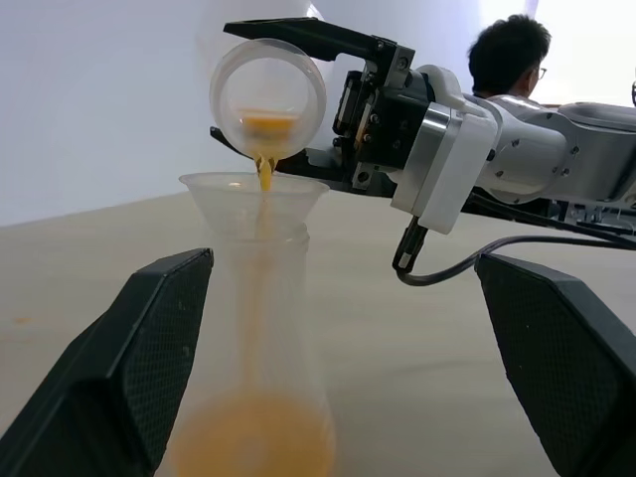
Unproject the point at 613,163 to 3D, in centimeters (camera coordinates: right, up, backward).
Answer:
(16.8, 4.4, -22.0)

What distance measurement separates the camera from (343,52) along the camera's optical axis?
19.0cm

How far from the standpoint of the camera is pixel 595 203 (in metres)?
0.234

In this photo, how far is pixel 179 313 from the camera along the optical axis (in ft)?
0.253

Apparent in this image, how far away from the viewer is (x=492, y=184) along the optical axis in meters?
0.219

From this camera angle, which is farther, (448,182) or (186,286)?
(448,182)

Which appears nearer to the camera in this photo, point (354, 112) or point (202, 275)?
point (202, 275)

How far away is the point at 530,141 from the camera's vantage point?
0.208 metres

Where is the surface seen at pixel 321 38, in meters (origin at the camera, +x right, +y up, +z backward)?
(0.002, 0.095, -0.183)

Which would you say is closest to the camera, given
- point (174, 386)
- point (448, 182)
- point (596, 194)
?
point (174, 386)

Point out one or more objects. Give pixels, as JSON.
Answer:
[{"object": "bottle", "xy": [254, 377]}, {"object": "funnel", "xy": [254, 205]}]

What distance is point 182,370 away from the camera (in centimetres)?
7.8

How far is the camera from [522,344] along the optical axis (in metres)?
0.080

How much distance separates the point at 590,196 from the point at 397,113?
13.6cm

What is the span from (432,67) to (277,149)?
99mm

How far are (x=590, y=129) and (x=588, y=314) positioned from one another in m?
0.194

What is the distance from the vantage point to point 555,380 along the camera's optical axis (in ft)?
0.229

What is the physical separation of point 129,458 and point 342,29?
185 mm
